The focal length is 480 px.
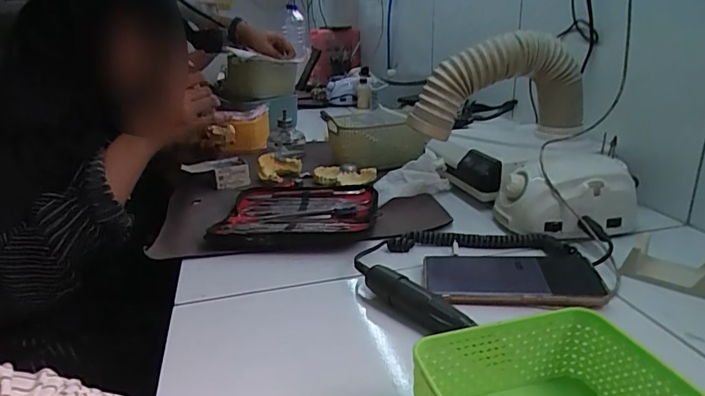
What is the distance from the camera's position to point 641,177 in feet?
2.037

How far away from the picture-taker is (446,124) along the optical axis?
62.0 cm

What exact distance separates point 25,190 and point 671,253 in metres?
0.763

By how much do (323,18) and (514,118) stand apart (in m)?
1.610

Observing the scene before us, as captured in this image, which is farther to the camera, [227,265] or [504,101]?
[504,101]

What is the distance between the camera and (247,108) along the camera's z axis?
0.984 metres

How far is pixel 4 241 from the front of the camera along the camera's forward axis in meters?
0.545

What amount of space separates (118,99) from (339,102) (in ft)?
2.405

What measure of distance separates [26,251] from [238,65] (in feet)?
2.085

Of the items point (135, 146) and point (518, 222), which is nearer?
point (518, 222)

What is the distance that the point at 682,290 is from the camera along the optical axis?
43.7 centimetres

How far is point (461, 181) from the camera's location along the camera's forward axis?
2.220 feet

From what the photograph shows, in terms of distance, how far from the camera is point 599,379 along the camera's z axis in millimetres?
312

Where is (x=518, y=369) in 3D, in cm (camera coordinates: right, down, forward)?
(11.1, 11.4, 32.0)

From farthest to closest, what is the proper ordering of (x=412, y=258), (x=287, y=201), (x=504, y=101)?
(x=504, y=101), (x=287, y=201), (x=412, y=258)

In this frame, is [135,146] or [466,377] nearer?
[466,377]

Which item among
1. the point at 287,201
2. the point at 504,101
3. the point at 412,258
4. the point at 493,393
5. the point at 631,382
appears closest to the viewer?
the point at 631,382

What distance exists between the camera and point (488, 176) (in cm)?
62.4

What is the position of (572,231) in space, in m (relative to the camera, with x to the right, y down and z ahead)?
(0.246, 0.037, 0.536)

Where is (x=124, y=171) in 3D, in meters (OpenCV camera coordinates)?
(-0.360, -0.041, 0.755)

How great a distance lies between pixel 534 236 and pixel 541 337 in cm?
24.2

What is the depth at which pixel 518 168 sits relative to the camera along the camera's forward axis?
23.24 inches

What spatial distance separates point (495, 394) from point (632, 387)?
82 mm
